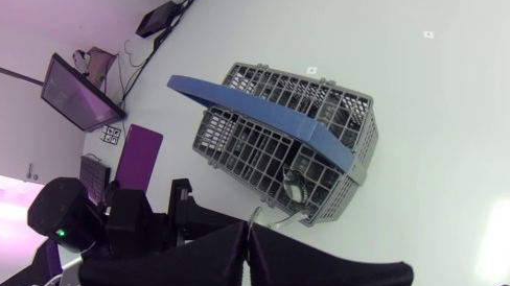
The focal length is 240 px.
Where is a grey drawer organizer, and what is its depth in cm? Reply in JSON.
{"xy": [287, 121], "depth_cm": 15.8}
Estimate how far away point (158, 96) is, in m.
0.691
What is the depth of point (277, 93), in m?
0.288
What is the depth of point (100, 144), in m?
0.948
